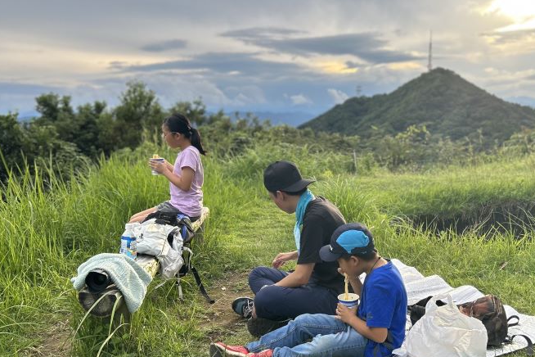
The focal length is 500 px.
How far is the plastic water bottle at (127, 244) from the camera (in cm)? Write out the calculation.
Edge pixels: (131, 231), (129, 257)
True size ~ 19.9 cm
Apparent size = sqrt((131 - 129)**2 + (257 - 231)**2) = 26 px
Distance from the camera = focal length * true size / apparent size = 500 * 19.9 / 26 = 382.7 cm
